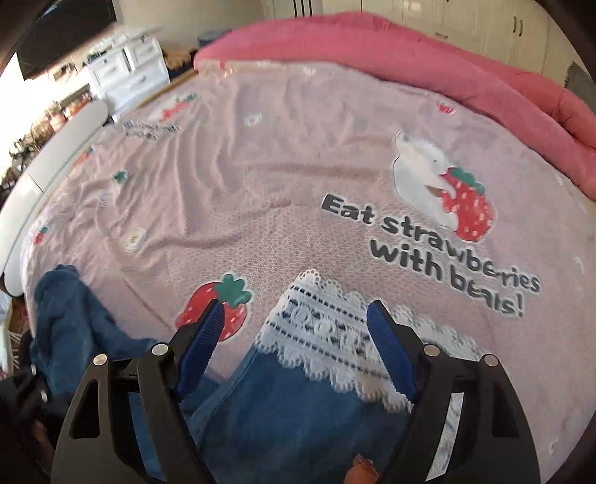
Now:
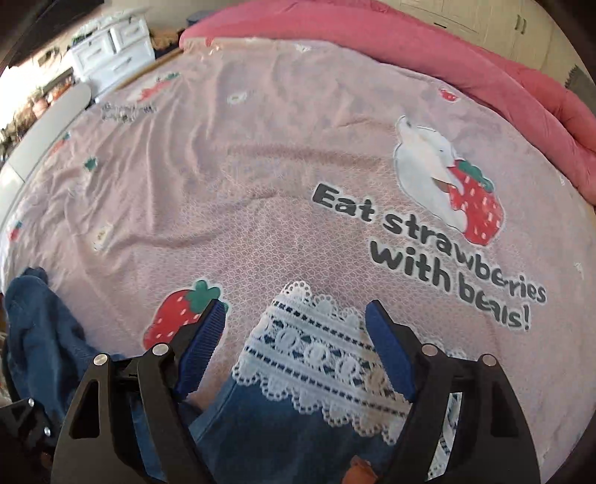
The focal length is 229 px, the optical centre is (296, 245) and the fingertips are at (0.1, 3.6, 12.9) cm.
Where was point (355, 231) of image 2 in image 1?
[357, 232]
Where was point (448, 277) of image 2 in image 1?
[440, 269]
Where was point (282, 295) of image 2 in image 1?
[297, 281]
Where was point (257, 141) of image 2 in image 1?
[273, 159]
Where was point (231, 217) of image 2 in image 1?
[253, 223]
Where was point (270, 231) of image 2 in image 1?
[287, 233]
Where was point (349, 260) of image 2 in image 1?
[352, 255]
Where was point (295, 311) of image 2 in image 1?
[307, 291]
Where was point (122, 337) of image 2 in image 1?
[155, 323]
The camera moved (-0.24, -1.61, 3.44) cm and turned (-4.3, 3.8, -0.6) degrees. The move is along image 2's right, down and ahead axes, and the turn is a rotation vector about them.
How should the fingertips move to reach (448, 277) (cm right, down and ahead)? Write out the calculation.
Match in image 1: (440, 269)
Lens distortion: too large to triangulate
Depth by eye ≈ 14.6 cm
Right of the camera ≈ 11.7 cm
Down from the camera ≈ 2.5 cm
From the fingertips = (right, down, depth) − fingertips = (11.7, 2.5, 14.6) − (0.1, 3.6, 12.9) = (11.6, -1.1, 1.7) cm
Between the fingers? no
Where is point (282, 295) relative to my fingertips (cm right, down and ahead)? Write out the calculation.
Match in image 1: (297, 281)
Lens distortion: small
Corrected for the turn = (297, 281) rotated by (4.3, -3.8, 0.6) degrees = (282, 264)
Shift in y = 264 − 295 = -31 px
Pixels from centre = 264 − 245 = 19 px
Depth = (focal length × move down − pixels from centre × move ahead) ÷ shift = (229 × (-1.61) − 19 × 3.44) ÷ (-31) = (-368.69 − 65.36) ÷ (-31) = -434.05 ÷ (-31) = 14.0 cm
Right of the camera = (x − centre x) × depth ÷ focal length = (282 − 296) × 14.0 ÷ 229 = -0.9 cm
Down from the camera = (y − centre y) × depth ÷ focal length = (295 − 245) × 14.0 ÷ 229 = 3.1 cm
From the fingertips = (right, down, depth) − fingertips = (-0.9, 3.1, 14.0) − (0.1, 3.6, 12.9) = (-1.0, -0.5, 1.1) cm
Between the fingers? maybe
